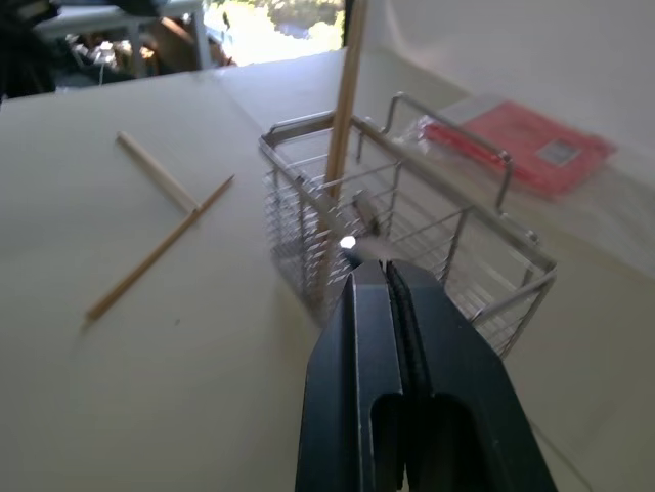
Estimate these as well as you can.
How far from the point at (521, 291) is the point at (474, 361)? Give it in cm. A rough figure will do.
16 cm

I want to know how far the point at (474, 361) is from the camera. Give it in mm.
63 mm

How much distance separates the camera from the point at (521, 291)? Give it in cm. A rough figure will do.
21 cm

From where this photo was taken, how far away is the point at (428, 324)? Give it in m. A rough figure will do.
0.07 m

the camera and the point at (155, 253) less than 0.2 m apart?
no

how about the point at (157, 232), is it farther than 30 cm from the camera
yes

